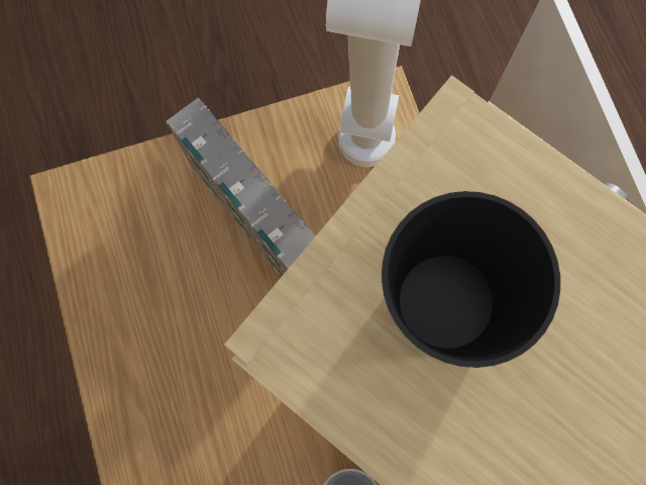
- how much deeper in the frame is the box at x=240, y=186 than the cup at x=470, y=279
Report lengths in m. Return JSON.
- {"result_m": 0.556}
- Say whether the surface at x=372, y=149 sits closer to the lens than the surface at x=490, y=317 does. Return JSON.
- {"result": false}
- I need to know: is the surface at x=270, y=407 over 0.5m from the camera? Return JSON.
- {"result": true}
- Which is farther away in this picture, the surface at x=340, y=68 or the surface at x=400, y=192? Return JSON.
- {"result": "surface at x=340, y=68"}
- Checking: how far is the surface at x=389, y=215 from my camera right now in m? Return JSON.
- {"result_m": 0.434}
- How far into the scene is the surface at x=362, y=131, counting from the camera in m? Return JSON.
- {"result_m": 1.073}
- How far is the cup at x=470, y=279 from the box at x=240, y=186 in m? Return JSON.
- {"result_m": 0.600}
